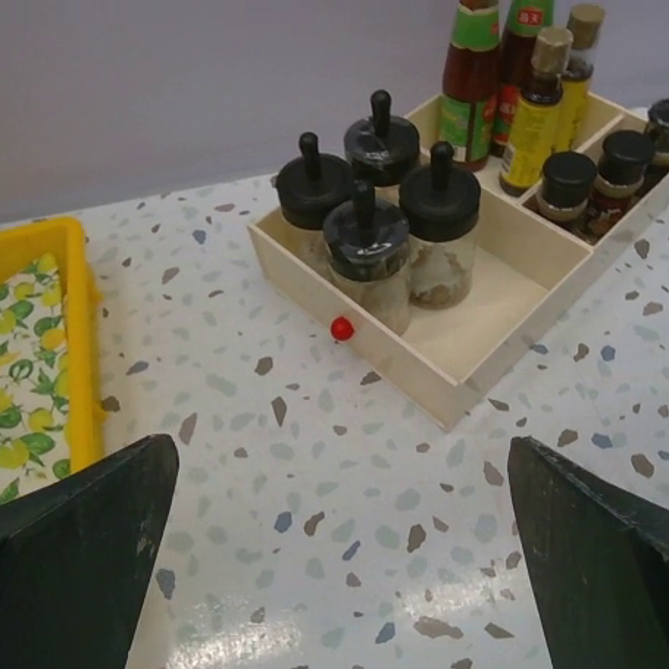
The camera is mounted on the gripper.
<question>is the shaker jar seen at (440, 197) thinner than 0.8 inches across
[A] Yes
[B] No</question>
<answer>[B] No</answer>
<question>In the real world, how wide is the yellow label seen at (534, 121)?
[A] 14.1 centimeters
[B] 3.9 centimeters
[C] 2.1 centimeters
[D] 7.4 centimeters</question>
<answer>[B] 3.9 centimeters</answer>
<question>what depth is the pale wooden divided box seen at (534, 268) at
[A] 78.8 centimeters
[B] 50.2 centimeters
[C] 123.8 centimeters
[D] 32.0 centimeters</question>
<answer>[B] 50.2 centimeters</answer>
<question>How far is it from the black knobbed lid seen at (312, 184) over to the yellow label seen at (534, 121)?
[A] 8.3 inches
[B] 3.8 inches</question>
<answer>[A] 8.3 inches</answer>
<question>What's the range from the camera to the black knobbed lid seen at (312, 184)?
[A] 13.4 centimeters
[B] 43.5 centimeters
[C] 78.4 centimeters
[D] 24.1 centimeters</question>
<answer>[B] 43.5 centimeters</answer>
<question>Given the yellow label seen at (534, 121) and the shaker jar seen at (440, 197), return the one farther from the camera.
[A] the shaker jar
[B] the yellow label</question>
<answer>[B] the yellow label</answer>
